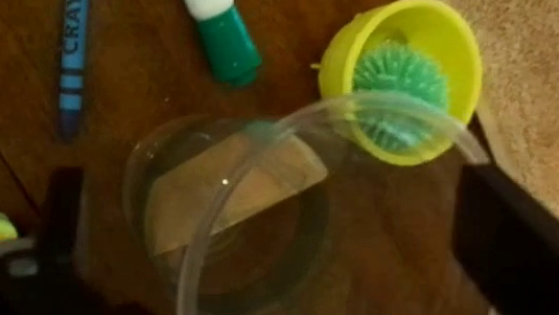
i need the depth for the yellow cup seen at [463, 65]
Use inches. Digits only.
11.8
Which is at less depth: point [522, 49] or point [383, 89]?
point [383, 89]
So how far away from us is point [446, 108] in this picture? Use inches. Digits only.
11.7
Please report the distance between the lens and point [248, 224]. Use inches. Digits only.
11.6
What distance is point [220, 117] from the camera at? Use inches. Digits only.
11.4
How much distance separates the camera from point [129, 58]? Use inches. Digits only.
10.5
